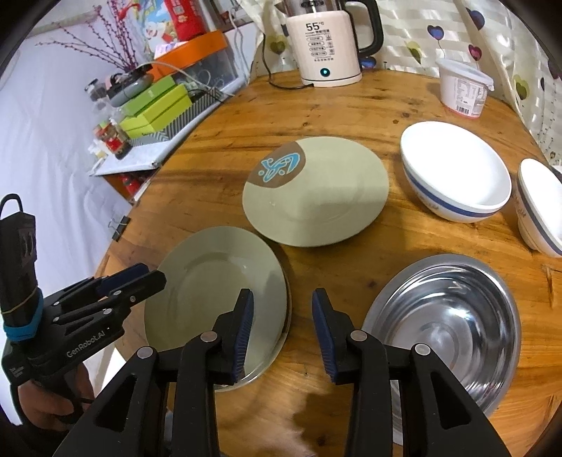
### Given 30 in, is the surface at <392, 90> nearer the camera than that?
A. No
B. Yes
B.

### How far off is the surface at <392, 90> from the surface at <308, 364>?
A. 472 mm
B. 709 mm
A.

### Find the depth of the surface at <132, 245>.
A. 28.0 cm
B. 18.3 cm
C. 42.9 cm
A.

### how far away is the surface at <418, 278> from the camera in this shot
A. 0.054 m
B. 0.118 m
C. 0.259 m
B.

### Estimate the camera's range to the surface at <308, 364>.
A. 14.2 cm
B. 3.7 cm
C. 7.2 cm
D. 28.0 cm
A.

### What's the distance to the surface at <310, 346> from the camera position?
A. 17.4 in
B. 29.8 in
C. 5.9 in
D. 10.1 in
C.

